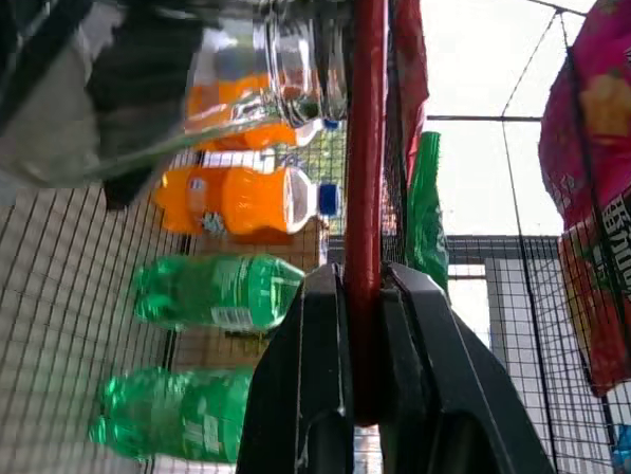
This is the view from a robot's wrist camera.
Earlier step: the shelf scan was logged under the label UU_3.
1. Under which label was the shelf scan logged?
UU_3
2. Estimate the camera's range to the spot seen at (365, 196). Answer in inches.
3.0 inches.
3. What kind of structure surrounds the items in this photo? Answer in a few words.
A black wire mesh rack
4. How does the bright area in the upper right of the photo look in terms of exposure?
It is overexposed and washed out to nearly pure white.
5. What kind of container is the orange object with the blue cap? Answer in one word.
Bottle
6. Roughly how far is the spot seen at (365, 196) from pixel (85, 341) in the actual scene? Answer in inches.
10.3 inches.
